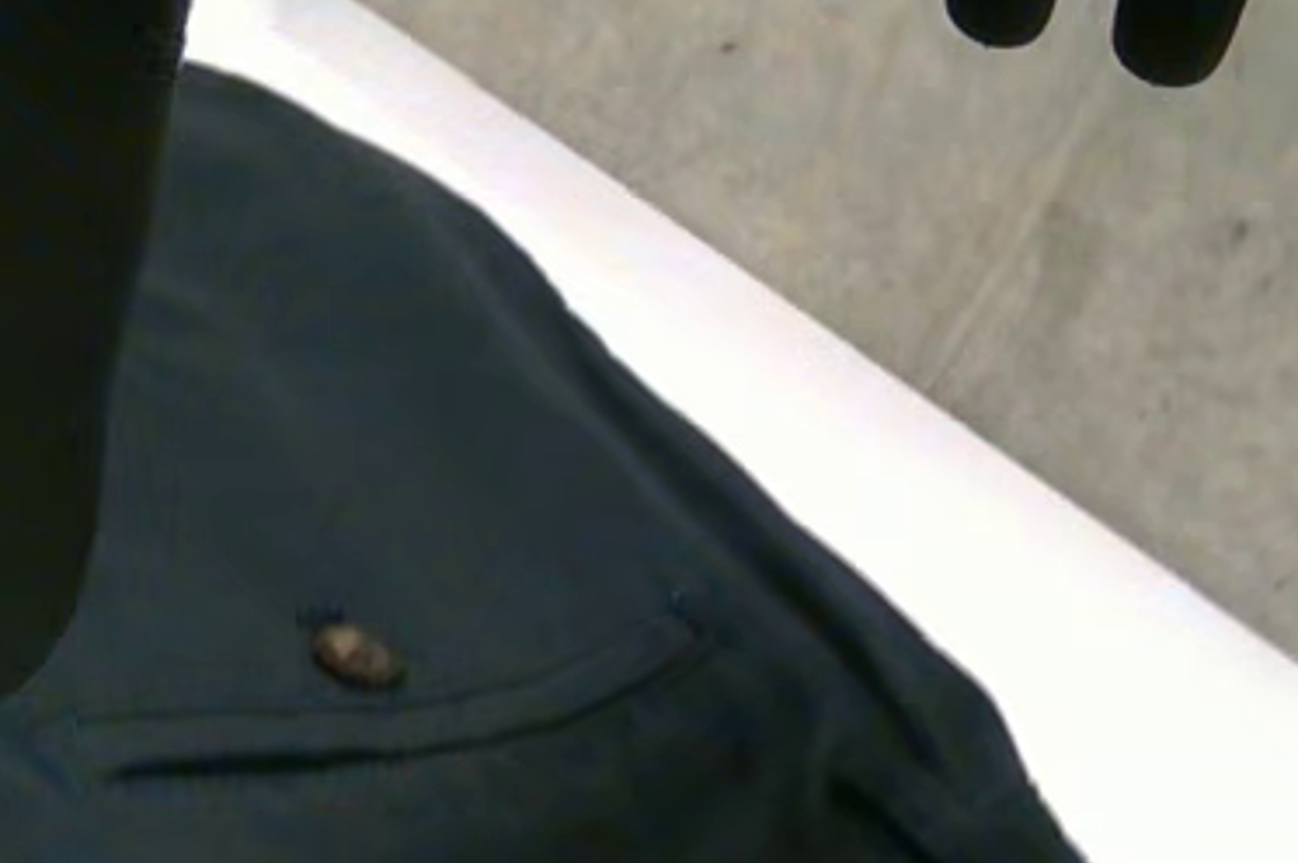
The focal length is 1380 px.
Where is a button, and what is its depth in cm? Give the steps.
Pixel: (353, 659)
Edges: (315, 638), (402, 681)
Apparent span = √((402 - 315)² + (681 - 638)²) = 97 px
Physical span ≈ 1.6 cm
Depth = focal length × physical span / apparent span = 1380 × 1.6 / 97 = 22.8 cm
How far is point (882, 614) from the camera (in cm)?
27.3
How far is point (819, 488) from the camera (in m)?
0.520
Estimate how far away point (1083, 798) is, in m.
0.400
